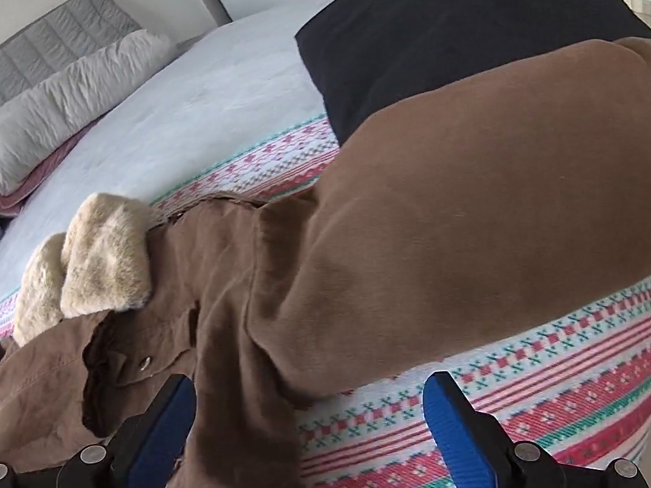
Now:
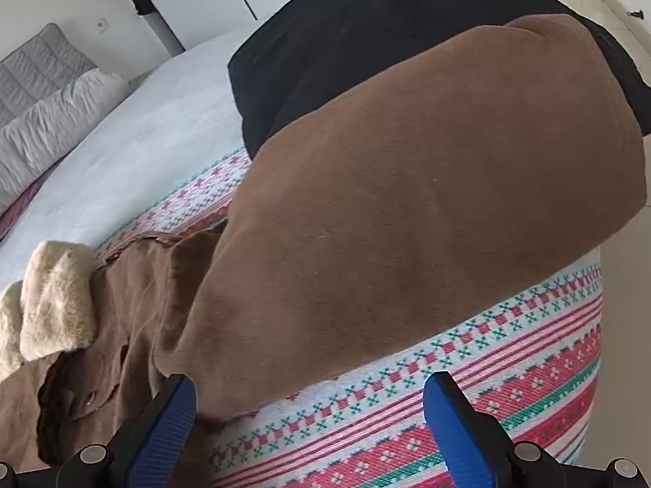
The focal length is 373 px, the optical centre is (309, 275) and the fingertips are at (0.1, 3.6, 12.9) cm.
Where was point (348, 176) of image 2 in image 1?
[485, 159]
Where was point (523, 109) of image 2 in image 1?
[631, 124]
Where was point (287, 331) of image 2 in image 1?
[413, 306]
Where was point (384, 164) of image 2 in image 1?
[519, 154]
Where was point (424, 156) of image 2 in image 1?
[554, 153]
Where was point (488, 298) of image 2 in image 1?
[589, 296]
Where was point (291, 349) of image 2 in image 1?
[415, 326]
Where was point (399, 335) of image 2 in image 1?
[514, 321]
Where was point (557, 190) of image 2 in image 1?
out of view
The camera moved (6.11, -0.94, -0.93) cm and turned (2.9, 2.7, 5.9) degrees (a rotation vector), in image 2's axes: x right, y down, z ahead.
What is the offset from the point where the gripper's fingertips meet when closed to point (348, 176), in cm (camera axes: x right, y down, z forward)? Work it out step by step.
In image 1: (485, 159)
Lens distortion: too large to triangulate
Depth ~ 20.2 cm
Right of the camera = (x - centre x) * depth / focal length = (348 - 309) * 20.2 / 373 = 2.1 cm
Down from the camera = (y - centre y) * depth / focal length = (176 - 275) * 20.2 / 373 = -5.4 cm
From the fingertips = (right, down, depth) - fingertips = (2.1, -5.4, 20.2) - (0.1, 3.6, 12.9) = (2.0, -9.0, 7.3) cm
Between the fingers? no
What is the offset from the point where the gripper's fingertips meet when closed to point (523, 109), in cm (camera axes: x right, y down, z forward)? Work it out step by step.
In image 1: (631, 124)
Lens distortion: too large to triangulate
Depth ~ 17.7 cm
Right of the camera ~ 12.6 cm
Down from the camera ~ -9.8 cm
From the fingertips = (right, down, depth) - fingertips = (12.6, -9.8, 17.7) - (0.1, 3.6, 12.9) = (12.5, -13.4, 4.8) cm
Between the fingers? no
